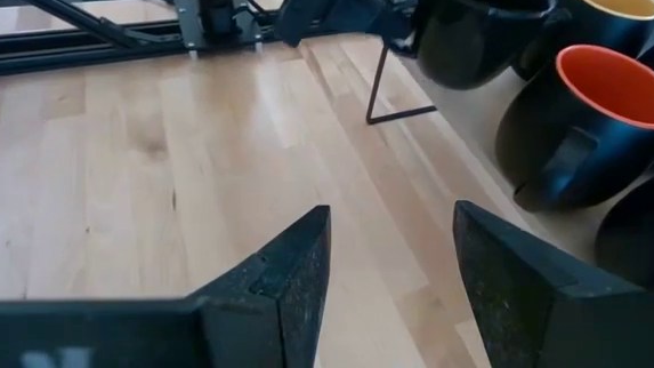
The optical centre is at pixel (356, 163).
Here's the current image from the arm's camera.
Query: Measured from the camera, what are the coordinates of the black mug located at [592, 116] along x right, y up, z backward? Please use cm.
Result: [15.1, 3.0, -23.5]
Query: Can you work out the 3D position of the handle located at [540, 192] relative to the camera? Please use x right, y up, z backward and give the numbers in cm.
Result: [13.5, -2.2, -27.0]
